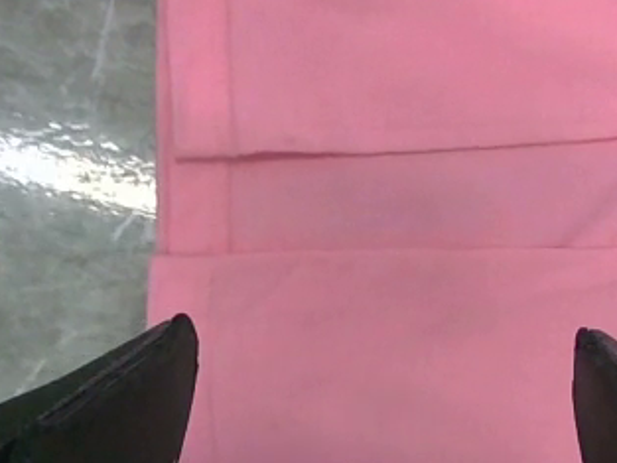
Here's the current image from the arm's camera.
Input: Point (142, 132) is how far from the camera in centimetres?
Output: 30.0 cm
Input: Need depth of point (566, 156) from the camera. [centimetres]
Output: 32.7 cm
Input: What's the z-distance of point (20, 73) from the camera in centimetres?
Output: 29.5 cm
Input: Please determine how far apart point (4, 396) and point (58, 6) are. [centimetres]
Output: 14.2 cm
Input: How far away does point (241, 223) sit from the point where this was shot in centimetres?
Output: 30.1 cm
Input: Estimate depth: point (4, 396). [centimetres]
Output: 28.4 cm
